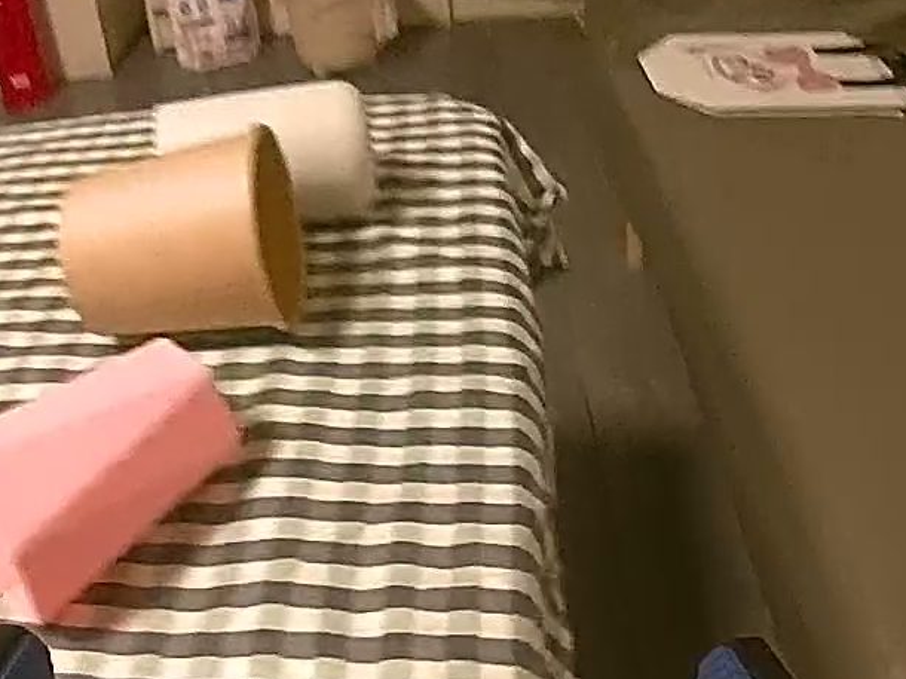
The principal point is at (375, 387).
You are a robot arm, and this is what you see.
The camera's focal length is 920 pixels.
### Report the vector from the camera to the brown paper cup as three numbers in m, with axes x forward, y left, z up.
(0.347, 0.083, 0.056)

### How is the white roll positioned relative to the camera? Give its x, y, z in m, where the axes are x forward, y left, z up.
(0.417, 0.030, 0.123)

